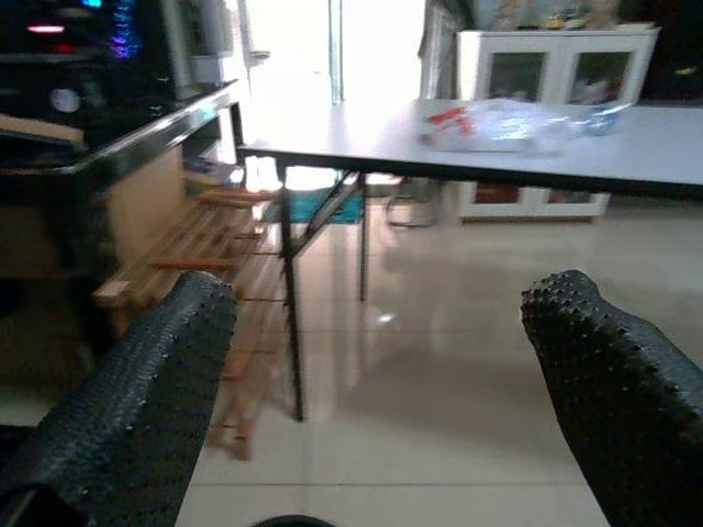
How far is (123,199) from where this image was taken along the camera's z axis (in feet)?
3.285

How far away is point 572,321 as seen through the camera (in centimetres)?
8.3

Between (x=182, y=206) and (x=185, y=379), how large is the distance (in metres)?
1.193

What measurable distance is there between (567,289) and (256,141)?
0.800m

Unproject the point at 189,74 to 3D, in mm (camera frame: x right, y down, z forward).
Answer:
(-478, -543, 1299)

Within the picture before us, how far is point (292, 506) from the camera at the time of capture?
89.4 cm

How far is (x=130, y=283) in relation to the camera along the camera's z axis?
85.6 centimetres

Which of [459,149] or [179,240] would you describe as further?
[179,240]

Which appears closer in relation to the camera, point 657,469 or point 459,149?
point 657,469

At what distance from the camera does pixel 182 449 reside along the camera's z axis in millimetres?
73

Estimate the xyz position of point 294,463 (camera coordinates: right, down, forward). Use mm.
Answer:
(-126, 453, 979)

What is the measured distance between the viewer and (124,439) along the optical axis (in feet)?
0.192

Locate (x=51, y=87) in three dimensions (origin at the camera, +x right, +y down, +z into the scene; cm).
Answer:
(-66.0, -37.6, 96.9)

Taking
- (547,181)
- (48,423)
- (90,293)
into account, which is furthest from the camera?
(90,293)

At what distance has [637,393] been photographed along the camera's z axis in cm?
6.6

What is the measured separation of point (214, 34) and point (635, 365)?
168.2 cm

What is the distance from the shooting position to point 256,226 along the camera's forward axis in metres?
1.150

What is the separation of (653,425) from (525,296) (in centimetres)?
4.4

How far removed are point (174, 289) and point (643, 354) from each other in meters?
0.083

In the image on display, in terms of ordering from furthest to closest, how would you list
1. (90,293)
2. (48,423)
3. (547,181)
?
1. (90,293)
2. (547,181)
3. (48,423)

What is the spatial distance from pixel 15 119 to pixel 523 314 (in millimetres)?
1018

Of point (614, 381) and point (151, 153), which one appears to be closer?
point (614, 381)

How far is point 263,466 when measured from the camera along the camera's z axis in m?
0.974
